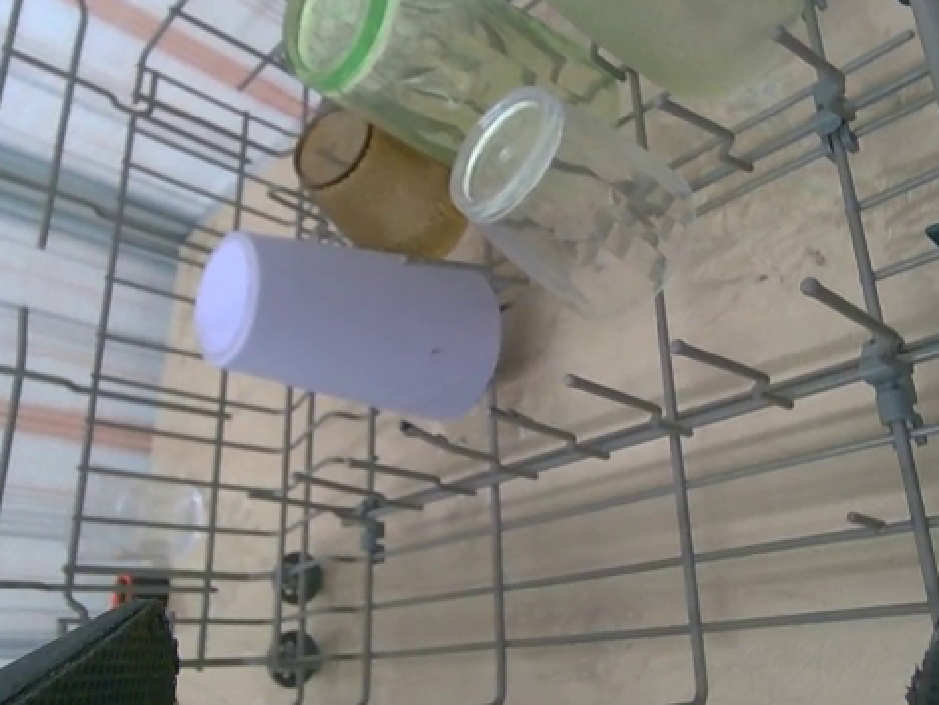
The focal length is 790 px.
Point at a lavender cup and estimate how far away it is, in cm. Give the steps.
Pixel: (355, 327)
Edges: (195, 302), (499, 350)
Apparent span = sqrt((499 - 195)^2 + (350 - 302)^2) = 308 px
True span: about 14.5 cm
Depth = focal length * true span / apparent span = 790 * 14.5 / 308 = 37.2 cm
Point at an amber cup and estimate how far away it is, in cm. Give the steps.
Pixel: (380, 180)
Edges: (297, 149), (465, 232)
Apparent span = sqrt((465 - 297)^2 + (232 - 149)^2) = 187 px
True span: about 9.7 cm
Depth = focal length * true span / apparent span = 790 * 9.7 / 187 = 41.0 cm
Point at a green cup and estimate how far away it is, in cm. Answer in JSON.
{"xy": [406, 30], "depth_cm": 29.3}
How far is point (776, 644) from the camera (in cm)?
30.6
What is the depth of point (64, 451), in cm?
83.0
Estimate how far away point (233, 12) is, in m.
0.67
